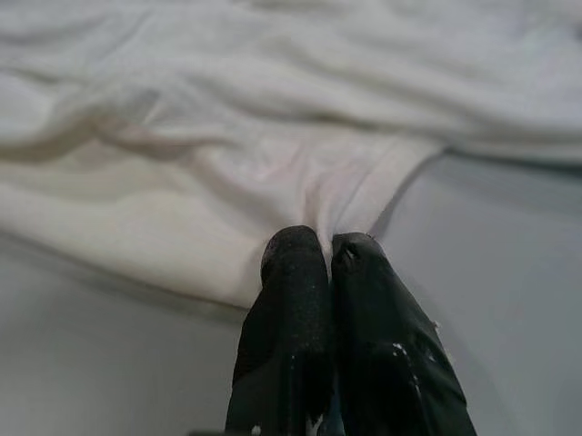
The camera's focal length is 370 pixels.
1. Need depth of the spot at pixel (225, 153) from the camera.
12.5 centimetres
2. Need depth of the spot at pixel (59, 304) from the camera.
10.8 centimetres
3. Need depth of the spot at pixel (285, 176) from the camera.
12.0 centimetres
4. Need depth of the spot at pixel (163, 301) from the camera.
10.6 centimetres
